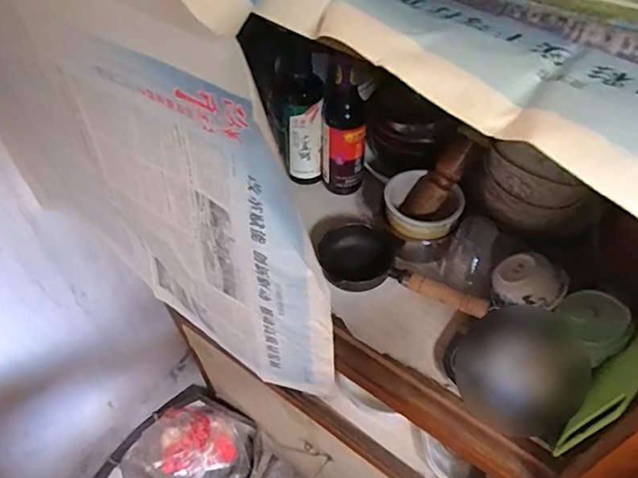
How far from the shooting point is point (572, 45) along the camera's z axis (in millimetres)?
224

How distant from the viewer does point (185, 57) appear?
320mm

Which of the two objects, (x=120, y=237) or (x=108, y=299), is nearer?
(x=120, y=237)

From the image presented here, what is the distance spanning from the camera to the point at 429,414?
0.615m

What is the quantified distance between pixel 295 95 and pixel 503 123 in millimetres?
549

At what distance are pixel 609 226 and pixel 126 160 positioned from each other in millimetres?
596

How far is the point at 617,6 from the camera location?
0.596ft

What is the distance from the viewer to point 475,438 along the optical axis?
0.590 metres

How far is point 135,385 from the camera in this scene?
1.095 meters

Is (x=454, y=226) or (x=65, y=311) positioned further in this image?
(x=65, y=311)

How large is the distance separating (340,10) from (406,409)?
0.515m

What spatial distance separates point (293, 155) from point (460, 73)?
0.590 m

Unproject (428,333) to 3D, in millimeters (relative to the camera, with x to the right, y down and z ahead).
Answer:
(141, 120, 648)

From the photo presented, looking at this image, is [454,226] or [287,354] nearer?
[287,354]

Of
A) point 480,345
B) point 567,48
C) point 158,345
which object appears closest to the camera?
point 567,48

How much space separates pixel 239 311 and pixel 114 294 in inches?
21.97

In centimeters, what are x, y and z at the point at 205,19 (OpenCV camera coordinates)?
(-5.6, -11.0, 25.8)

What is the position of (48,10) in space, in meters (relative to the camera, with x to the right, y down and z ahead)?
(-0.217, -0.184, 0.417)

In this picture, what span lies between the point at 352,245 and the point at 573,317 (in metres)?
0.304

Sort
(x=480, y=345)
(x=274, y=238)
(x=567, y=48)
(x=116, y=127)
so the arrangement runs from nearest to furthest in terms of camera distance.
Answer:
(x=567, y=48)
(x=274, y=238)
(x=116, y=127)
(x=480, y=345)

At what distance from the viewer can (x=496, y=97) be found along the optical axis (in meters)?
0.202

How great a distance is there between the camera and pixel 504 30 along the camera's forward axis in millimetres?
232

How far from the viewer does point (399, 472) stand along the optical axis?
0.820m
